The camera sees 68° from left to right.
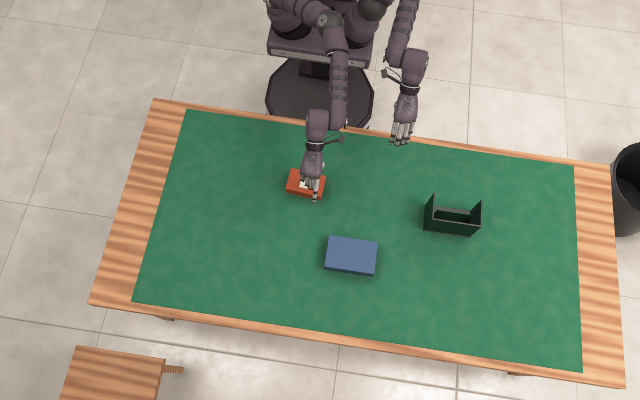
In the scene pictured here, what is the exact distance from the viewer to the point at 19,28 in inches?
119.05

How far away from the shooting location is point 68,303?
7.981 ft

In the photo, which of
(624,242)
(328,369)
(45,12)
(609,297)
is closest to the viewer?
(609,297)

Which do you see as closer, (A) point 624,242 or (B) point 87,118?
(A) point 624,242

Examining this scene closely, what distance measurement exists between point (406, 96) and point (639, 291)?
6.350 ft

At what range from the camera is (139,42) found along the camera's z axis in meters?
3.01

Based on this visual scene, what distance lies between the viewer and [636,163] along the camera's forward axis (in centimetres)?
261.4

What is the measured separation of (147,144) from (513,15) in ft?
8.45

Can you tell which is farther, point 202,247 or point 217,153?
point 217,153

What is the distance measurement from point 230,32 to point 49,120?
3.994ft

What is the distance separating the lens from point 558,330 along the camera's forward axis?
5.538 ft

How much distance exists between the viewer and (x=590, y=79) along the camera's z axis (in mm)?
3019

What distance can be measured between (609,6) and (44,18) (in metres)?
3.76

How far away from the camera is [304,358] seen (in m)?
2.37

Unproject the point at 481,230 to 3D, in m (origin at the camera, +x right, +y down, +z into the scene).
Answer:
(0.617, 0.116, 1.811)

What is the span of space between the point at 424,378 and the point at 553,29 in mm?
2403

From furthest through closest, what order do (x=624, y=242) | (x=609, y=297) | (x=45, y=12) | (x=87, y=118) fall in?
(x=45, y=12) → (x=87, y=118) → (x=624, y=242) → (x=609, y=297)

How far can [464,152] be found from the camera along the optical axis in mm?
1927

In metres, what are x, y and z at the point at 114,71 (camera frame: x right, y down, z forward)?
(-1.271, -0.794, 2.932)

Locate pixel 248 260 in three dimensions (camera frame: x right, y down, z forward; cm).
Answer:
(-26.3, 22.2, 174.3)

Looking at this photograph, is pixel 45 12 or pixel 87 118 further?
pixel 45 12

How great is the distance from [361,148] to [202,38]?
1.67 metres

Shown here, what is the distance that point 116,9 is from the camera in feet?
10.17
